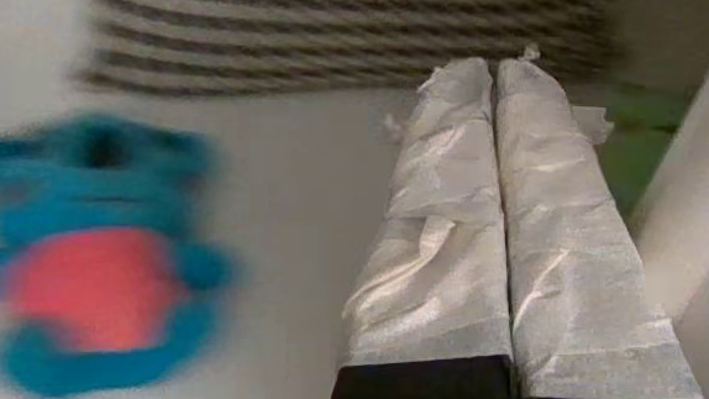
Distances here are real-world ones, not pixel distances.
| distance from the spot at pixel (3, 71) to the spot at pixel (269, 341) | 30.8 centimeters |
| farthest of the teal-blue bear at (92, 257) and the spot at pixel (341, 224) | The spot at pixel (341, 224) |
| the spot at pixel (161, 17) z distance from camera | 58.1 centimeters |
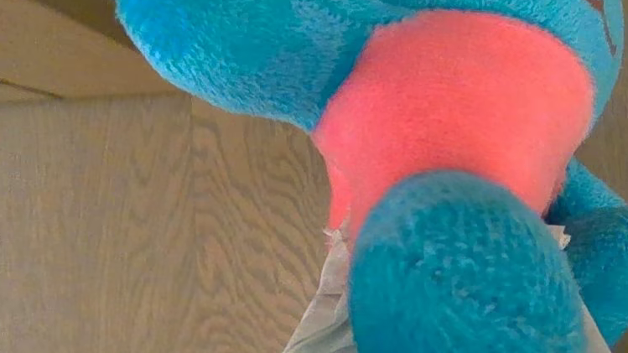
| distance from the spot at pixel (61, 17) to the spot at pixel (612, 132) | 47.3 centimeters |
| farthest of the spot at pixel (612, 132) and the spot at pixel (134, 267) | The spot at pixel (134, 267) |
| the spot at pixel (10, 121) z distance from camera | 62.5 centimeters |
